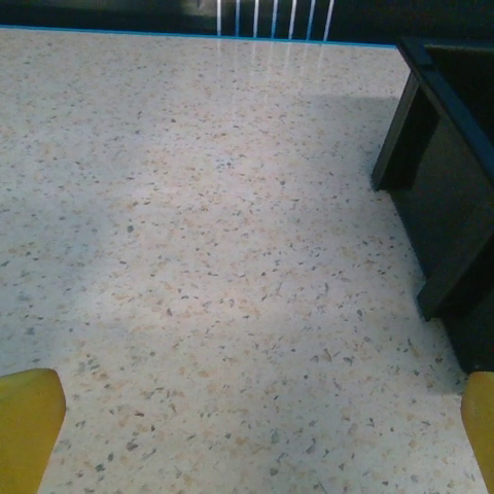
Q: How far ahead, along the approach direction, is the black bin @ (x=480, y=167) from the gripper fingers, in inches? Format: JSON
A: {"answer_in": 3.0}
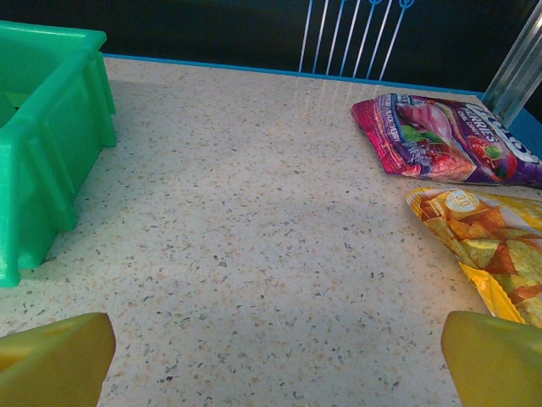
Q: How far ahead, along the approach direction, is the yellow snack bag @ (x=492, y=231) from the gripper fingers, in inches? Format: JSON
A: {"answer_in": 4.3}
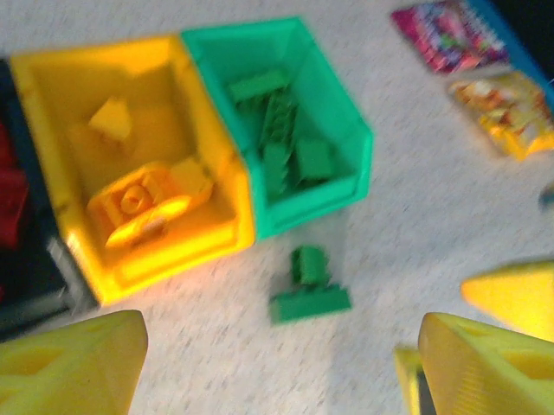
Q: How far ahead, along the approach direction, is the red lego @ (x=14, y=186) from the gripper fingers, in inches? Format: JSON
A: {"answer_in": 6.3}
